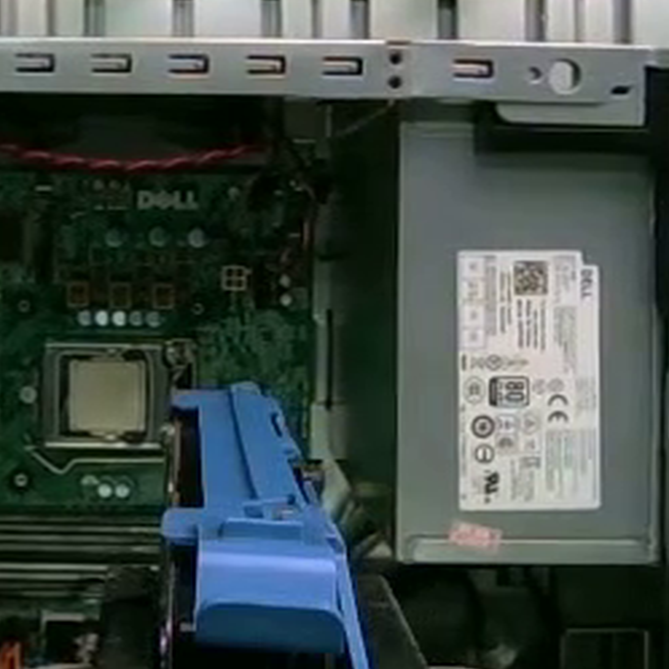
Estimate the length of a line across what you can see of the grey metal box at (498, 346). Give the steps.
Physical span ≈ 12.3 cm
Opposite edges: (498, 149), (498, 560)
Span in the image = 560 − 149 = 411 px
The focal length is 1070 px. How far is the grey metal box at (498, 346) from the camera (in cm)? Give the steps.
Distance from the camera = focal length × physical span ÷ span in the image = 1070 × 12.3 ÷ 411 = 32.0 cm
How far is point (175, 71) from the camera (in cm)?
30.3
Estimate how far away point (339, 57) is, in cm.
30.4
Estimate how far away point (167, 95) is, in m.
0.30
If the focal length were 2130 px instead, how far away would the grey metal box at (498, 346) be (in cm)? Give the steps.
Distance from the camera = focal length × physical span ÷ span in the image = 2130 × 12.3 ÷ 411 = 63.7 cm
